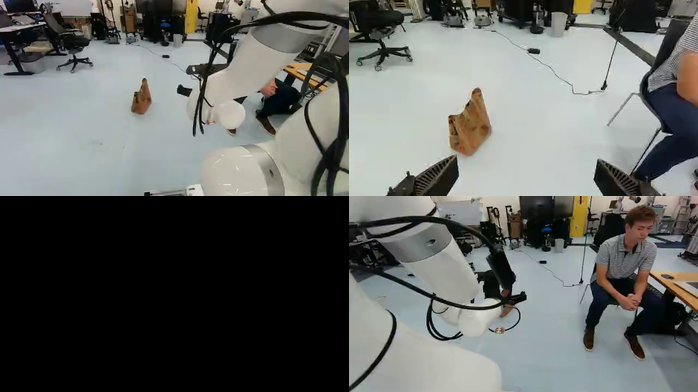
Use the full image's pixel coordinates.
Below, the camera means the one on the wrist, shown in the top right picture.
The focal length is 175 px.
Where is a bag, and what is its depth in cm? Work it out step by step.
Pixel: (470, 124)
Edge pixels: (450, 147), (486, 107)
Apparent size = √((486 - 450)² + (147 - 107)²) = 54 px
Real size ≈ 38.7 cm
Distance = focal length × real size / apparent size = 175 × 38.7 / 54 = 125.4 cm
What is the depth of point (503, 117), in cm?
161.3
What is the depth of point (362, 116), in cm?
157.5
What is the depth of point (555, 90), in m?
1.984
